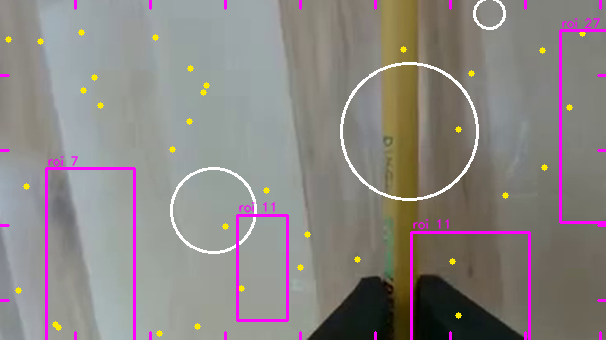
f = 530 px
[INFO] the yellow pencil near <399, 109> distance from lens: 9.7 cm.
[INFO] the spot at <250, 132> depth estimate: 13.7 cm.
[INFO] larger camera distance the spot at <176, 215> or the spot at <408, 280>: The spot at <176, 215>.
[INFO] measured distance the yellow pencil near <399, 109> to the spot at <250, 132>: 5.0 cm.
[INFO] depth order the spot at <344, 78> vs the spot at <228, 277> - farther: The spot at <228, 277>.
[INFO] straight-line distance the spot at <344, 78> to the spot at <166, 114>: 5.6 cm.
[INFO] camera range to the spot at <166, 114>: 15.1 cm.
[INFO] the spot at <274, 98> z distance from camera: 13.2 cm.
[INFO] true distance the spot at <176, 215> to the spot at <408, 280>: 8.0 cm.
